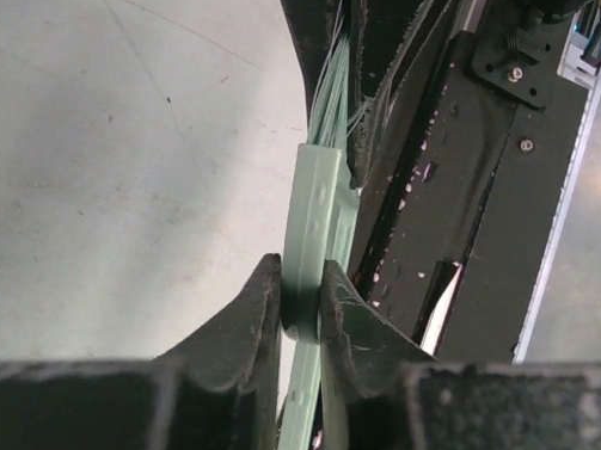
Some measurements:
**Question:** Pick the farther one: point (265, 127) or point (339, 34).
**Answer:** point (265, 127)

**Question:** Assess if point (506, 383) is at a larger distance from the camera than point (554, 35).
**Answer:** no

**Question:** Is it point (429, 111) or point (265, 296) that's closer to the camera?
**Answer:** point (265, 296)

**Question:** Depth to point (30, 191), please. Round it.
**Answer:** around 30 cm

